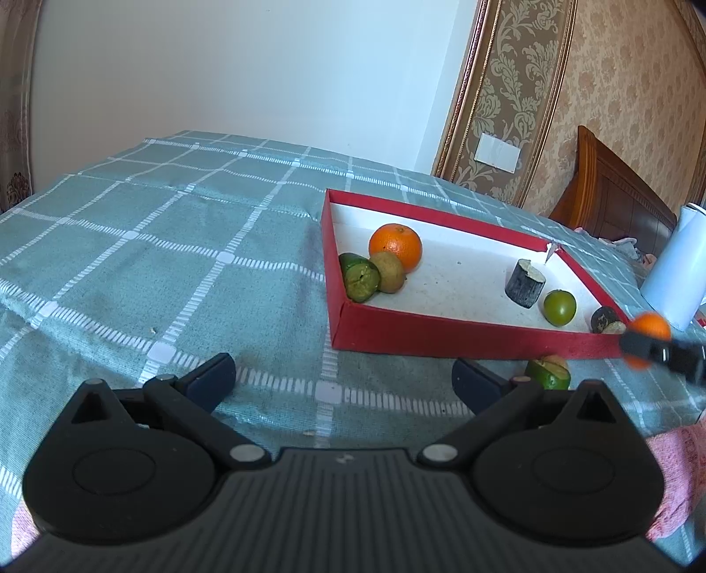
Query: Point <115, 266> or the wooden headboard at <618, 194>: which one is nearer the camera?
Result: point <115, 266>
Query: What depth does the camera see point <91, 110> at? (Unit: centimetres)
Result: 61.0 centimetres
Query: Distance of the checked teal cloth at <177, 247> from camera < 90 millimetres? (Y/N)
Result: N
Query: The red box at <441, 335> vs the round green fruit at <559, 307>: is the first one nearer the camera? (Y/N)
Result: Y
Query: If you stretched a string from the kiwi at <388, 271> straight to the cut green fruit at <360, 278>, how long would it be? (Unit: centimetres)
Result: 2.7 centimetres
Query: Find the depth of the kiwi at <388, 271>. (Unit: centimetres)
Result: 22.7 centimetres
